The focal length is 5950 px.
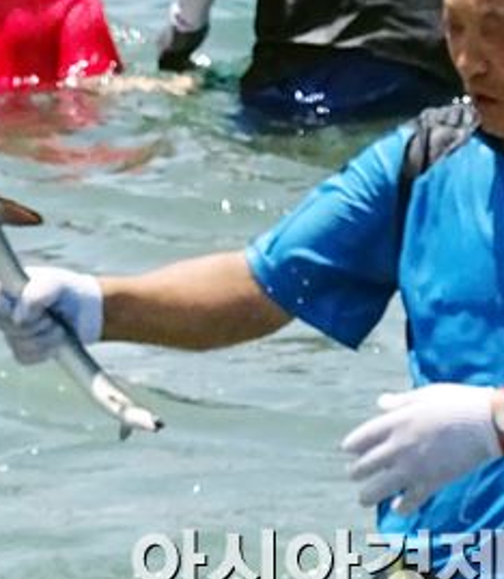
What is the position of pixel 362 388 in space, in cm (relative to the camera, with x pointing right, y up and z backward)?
(23, -20, -1218)

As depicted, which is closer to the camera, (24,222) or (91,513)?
(24,222)

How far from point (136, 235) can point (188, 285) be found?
4.99 metres

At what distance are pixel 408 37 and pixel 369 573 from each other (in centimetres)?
472

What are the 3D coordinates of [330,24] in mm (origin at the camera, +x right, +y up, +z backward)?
(189, 638, -14315)

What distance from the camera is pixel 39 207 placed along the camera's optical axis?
14.1m

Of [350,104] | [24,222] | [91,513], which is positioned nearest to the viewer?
[24,222]

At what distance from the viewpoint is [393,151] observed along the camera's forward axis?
29.1 feet

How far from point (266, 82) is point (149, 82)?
1.07ft

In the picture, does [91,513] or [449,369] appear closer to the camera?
[449,369]

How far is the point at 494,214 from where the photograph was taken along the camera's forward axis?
869 cm

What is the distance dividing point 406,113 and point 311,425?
2893mm

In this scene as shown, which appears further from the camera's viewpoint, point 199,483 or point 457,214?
point 199,483

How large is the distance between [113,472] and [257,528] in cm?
61

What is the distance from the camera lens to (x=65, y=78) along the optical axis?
48.7 ft

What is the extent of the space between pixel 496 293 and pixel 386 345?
13.4 ft

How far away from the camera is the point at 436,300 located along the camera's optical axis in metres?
8.77

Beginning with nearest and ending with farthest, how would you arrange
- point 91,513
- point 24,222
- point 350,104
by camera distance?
point 24,222 → point 91,513 → point 350,104

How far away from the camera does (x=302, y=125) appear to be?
14607 millimetres

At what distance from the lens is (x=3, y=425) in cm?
1187

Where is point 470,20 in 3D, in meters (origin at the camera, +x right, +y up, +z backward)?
(0.31, 0.38, -8.46)

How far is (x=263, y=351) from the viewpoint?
12573mm

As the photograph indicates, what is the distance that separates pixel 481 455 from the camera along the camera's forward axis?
326 inches
